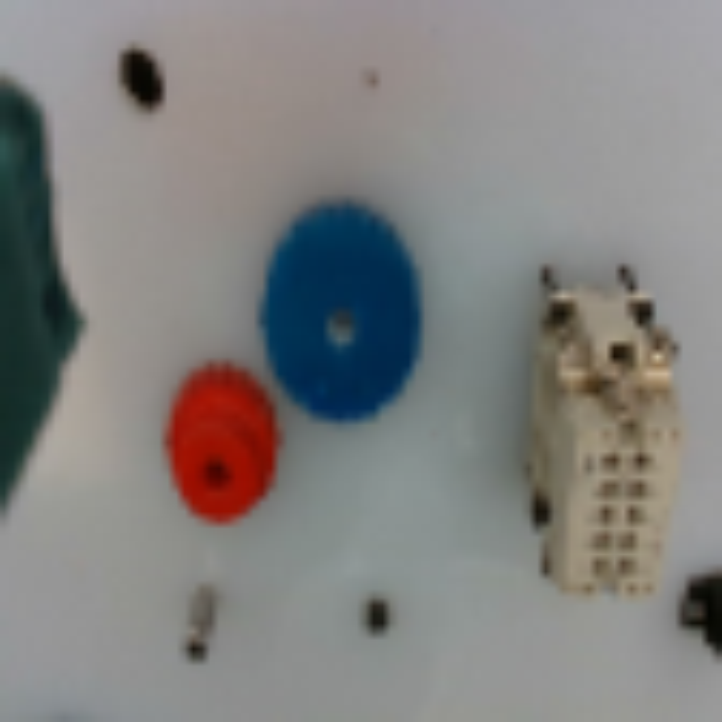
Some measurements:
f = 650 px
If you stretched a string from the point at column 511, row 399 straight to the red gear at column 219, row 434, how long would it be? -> roughly 13.7 cm
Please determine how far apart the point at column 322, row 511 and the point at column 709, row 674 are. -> roughly 26.5 cm
